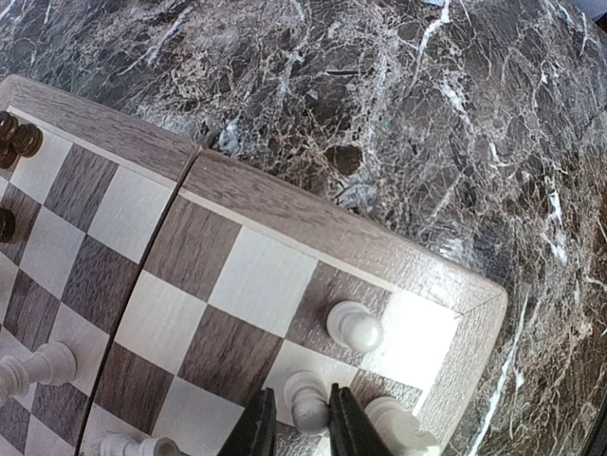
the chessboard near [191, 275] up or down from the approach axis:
Up.
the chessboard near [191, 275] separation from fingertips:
58mm.
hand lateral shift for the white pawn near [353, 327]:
Right by 14mm.
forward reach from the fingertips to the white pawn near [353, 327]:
7mm.
